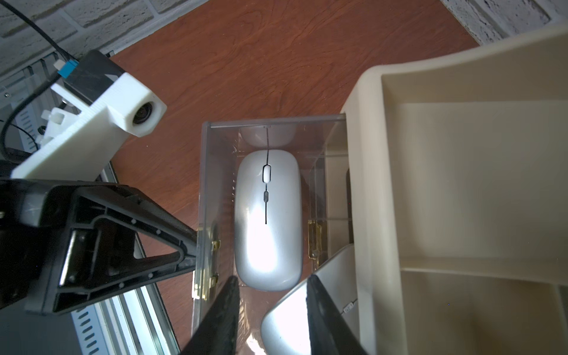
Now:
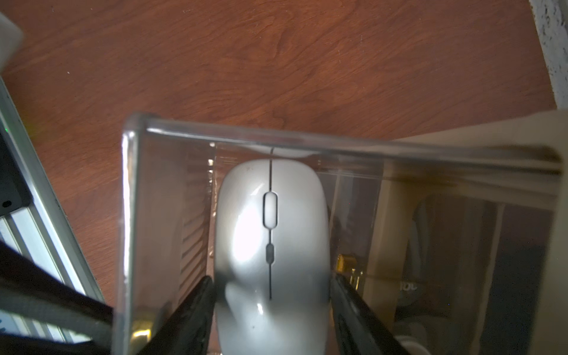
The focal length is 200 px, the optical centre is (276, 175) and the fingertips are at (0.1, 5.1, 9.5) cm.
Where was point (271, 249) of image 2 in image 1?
[267, 194]
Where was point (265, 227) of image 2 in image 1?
[263, 182]
